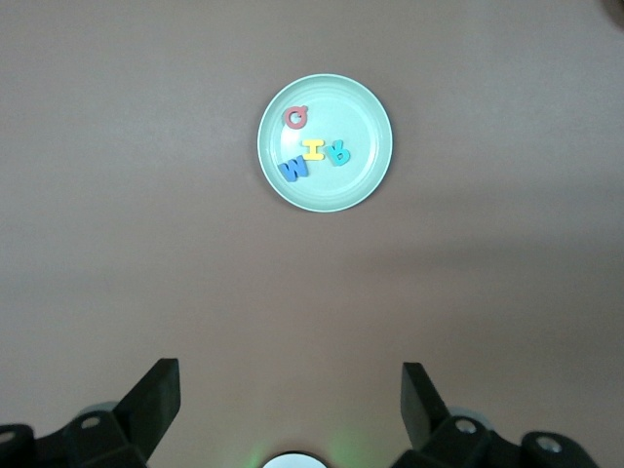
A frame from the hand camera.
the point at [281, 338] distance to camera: 652 millimeters
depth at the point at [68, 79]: 566 millimeters
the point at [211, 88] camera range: 566 millimeters
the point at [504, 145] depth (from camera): 577 millimeters
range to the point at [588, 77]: 555 millimeters
